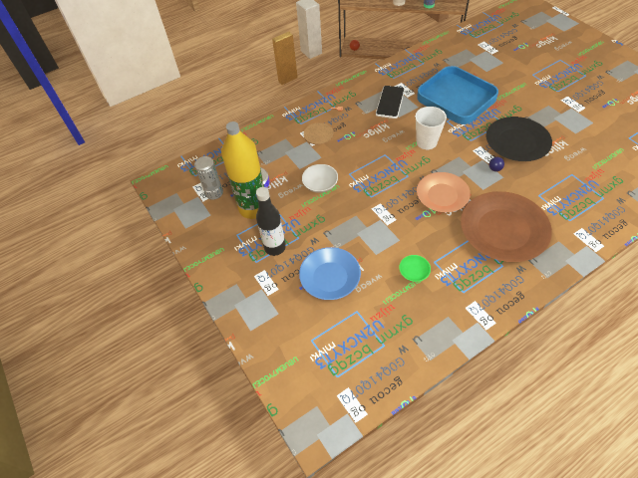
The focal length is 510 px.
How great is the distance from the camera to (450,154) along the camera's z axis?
60.66 inches

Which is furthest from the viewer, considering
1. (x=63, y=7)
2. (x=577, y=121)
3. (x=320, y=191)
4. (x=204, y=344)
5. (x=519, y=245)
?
(x=63, y=7)

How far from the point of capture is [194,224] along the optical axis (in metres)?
1.443

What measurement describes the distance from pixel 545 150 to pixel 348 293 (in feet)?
2.500

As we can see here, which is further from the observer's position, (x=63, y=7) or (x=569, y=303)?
(x=63, y=7)

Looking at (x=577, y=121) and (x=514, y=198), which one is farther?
(x=577, y=121)

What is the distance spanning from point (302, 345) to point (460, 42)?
1296mm

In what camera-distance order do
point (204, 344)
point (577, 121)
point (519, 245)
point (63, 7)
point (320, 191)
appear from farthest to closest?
point (63, 7) > point (204, 344) > point (577, 121) > point (320, 191) > point (519, 245)

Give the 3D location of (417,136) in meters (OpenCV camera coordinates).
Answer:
(0.299, -0.311, 1.542)

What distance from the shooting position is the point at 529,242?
1.336 metres

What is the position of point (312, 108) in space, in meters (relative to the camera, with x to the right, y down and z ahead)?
(-0.022, -0.440, 1.699)

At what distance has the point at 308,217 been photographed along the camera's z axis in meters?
1.434

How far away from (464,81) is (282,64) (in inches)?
51.74

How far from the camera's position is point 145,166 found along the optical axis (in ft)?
8.407

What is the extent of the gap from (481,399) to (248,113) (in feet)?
6.054

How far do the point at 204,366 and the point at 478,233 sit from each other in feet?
3.776

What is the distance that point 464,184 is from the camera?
1.449 meters

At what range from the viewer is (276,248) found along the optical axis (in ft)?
4.398

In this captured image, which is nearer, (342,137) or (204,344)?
(342,137)

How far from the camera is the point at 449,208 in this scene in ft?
4.621

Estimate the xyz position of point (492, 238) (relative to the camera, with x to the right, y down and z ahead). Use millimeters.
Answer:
(465, -1, 1353)

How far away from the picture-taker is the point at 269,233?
1282 mm

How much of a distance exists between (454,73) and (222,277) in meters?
1.070
